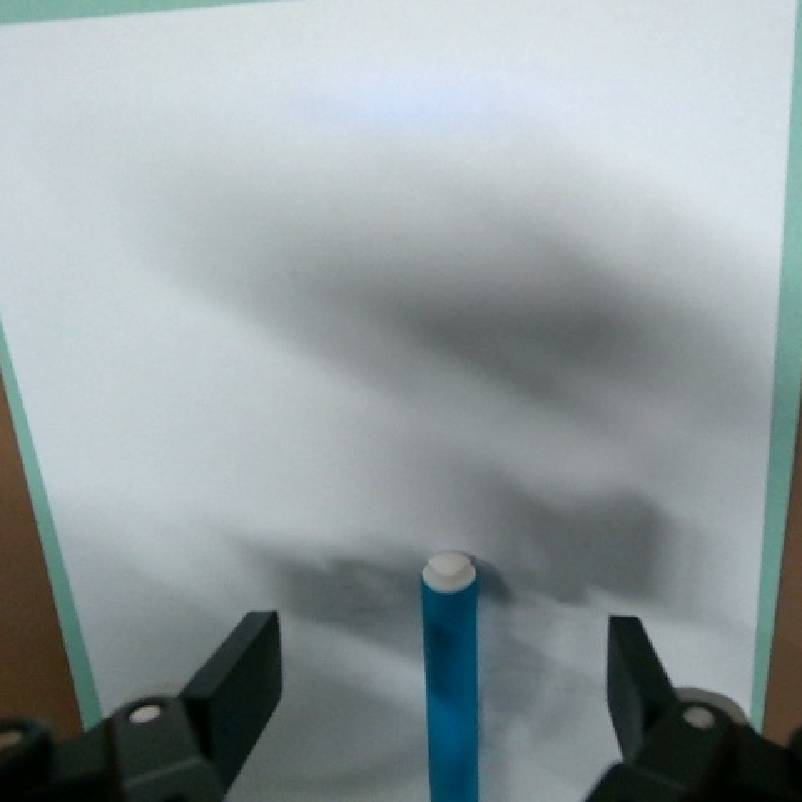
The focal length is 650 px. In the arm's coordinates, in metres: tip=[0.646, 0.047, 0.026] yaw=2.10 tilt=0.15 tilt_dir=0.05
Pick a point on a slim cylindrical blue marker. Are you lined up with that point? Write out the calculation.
Slim cylindrical blue marker: pixel (448, 669)
Where the gripper would land: (456, 605)
Error right in the picture ≈ -0.003 m
Error up in the picture ≈ -0.020 m
Picture right, in the arm's axes = (cos(yaw), sin(yaw)) = (cos(2.10), sin(2.10)) = (-0.505, 0.863)
Picture up, in the arm's axes = (-sin(yaw), cos(yaw)) = (-0.863, -0.505)
Move = error right · picture right + error up · picture up = -0.003 · (-0.505, 0.863) + (-0.020) · (-0.863, -0.505) = (0.019, 0.008) m
Goal = tip + move = (0.646, 0.047) + (0.019, 0.008) = (0.665, 0.055) m
Distance to move = √(0.019² + 0.008²) = 0.021 m
Lined up (within 0.02 m)? 0.021 ≥ 0.02, so no
